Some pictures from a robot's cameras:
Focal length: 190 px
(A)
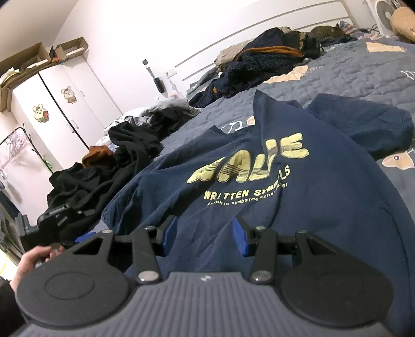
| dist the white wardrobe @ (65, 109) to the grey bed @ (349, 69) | 99 in |
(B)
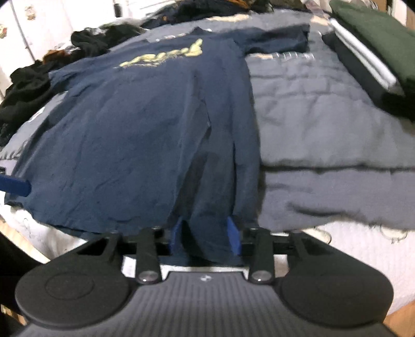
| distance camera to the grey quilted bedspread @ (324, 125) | 7 in |
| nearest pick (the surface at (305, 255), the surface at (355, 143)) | The surface at (305, 255) |
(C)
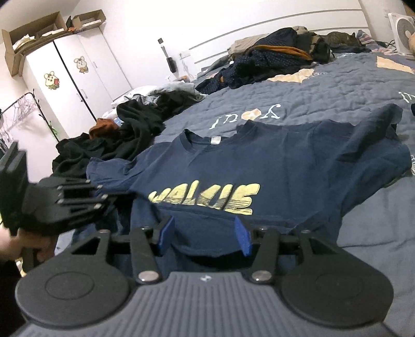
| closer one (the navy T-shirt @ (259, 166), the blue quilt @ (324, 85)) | The navy T-shirt |
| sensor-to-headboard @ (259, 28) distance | 49 in |
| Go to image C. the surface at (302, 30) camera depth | 38 in |
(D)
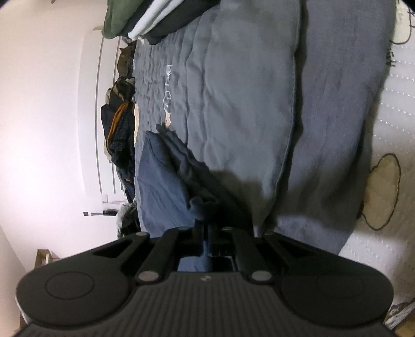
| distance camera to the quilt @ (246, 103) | 6 in |
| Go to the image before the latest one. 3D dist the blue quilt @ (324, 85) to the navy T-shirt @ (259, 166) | 16 in |
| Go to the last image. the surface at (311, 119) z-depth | 4 in |
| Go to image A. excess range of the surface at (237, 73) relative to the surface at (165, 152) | 5 in |
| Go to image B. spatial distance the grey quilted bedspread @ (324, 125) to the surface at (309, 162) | 2 in |
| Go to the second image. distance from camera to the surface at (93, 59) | 19 in |
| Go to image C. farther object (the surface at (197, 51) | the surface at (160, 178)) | The surface at (197, 51) |
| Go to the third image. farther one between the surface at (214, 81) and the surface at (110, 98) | The surface at (110, 98) |
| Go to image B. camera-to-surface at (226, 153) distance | 7 in |
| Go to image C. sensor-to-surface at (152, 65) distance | 81 in |
